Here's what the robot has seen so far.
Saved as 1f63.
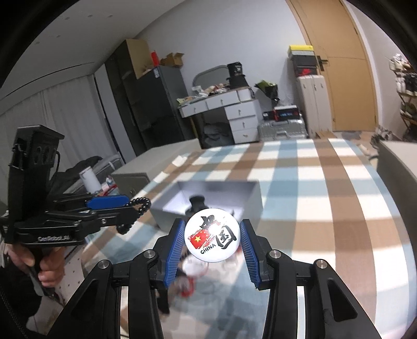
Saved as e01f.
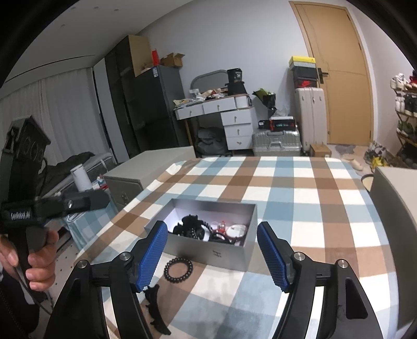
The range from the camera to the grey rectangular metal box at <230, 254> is 20.4 cm.
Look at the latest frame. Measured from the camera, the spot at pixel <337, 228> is 22.7 cm away.
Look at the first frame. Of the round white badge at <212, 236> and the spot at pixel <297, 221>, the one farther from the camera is the spot at pixel <297, 221>.
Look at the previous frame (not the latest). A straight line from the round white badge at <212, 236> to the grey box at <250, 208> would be 11.7 cm long.
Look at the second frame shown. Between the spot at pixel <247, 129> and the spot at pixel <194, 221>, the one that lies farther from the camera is the spot at pixel <247, 129>.
